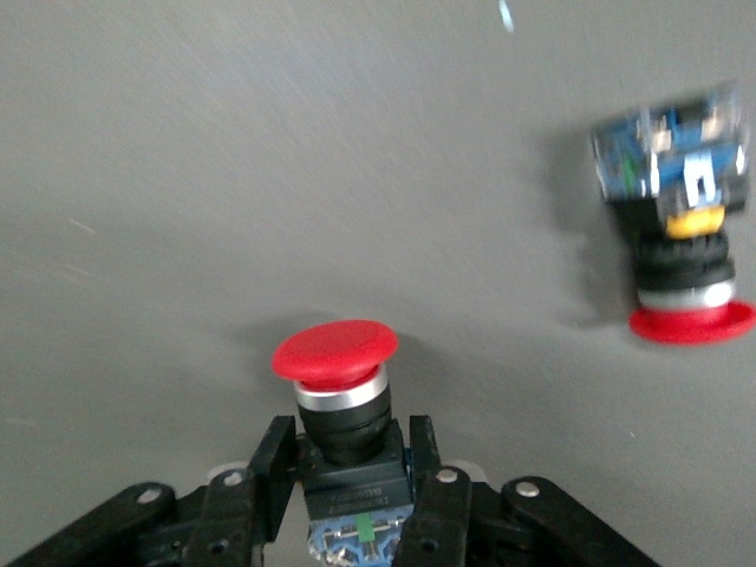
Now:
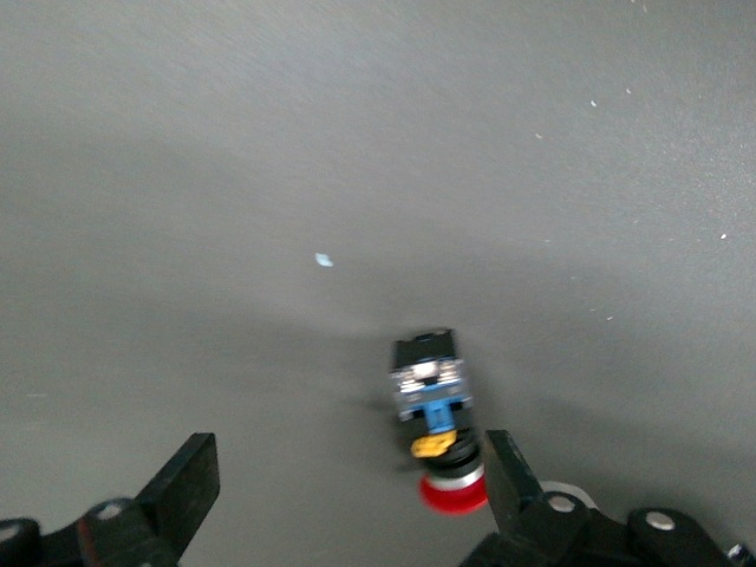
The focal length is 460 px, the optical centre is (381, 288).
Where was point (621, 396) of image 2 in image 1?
out of view
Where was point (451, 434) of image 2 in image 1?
[718, 211]
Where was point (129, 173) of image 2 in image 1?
out of view
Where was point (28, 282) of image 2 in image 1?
[90, 46]
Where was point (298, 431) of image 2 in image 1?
[450, 270]
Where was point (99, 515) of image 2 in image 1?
on the gripper
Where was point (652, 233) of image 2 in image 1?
out of view
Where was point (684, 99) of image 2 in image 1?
out of view
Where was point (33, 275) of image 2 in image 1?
[98, 35]
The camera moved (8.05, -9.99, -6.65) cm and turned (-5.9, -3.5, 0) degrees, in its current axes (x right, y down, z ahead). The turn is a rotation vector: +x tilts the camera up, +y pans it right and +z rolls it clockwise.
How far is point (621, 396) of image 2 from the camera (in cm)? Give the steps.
Match in image 1: out of view, so can't triangulate
Depth by eye ≈ 22.5 cm
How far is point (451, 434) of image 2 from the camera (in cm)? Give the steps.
Match in image 1: (718, 211)
Lens distortion: small
With the camera's turn undone = (718, 211) rotated by (5.9, 3.5, 0) degrees = (772, 156)
Disparity in x = 772 - 451 = 321 px
Pixels from centre = 772 - 381 = 391 px
Depth = (focal length × move right - pixels from centre × move ahead) / disparity = (460 × 8.05 - 391 × (-6.65)) / 321 = (3703 - (-2600.15)) / 321 = 6303.15 / 321 = 19.6 cm
